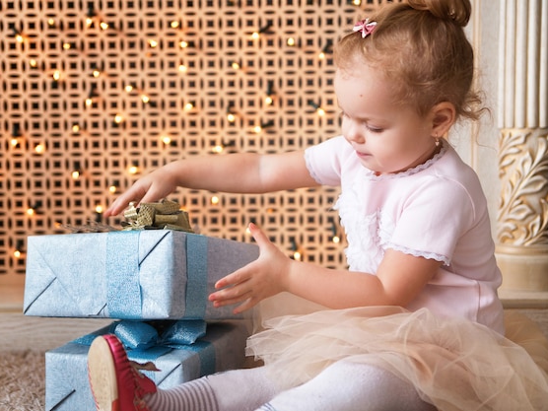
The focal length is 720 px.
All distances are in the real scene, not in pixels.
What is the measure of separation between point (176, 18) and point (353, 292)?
1087mm

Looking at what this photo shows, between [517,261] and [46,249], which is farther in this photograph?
[517,261]

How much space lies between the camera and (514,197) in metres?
1.61

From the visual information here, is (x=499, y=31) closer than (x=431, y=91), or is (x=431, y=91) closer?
(x=431, y=91)

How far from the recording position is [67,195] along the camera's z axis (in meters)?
1.86

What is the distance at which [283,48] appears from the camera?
182 centimetres

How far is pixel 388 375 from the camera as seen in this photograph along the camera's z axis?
0.87 meters

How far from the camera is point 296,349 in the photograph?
3.03 feet

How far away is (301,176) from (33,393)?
607 mm

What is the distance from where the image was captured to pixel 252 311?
1.22 m

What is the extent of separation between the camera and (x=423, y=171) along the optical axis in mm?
1034

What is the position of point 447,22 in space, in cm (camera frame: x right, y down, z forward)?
(24, -25, 98)

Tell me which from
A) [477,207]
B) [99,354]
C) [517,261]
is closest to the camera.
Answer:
[99,354]

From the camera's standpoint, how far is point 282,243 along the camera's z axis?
186cm

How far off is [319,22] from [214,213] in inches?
21.8

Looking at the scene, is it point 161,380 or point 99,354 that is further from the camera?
point 161,380

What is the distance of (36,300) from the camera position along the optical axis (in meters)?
1.12

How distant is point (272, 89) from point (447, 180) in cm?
89

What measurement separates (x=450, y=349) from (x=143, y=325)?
0.45m

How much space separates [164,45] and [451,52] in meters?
1.02

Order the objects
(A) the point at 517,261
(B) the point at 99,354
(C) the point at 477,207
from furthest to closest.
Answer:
(A) the point at 517,261 → (C) the point at 477,207 → (B) the point at 99,354

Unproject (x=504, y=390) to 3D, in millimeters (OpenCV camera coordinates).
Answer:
(283, 228, 894)

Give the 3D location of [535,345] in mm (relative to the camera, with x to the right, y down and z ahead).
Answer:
(391, 209, 1086)
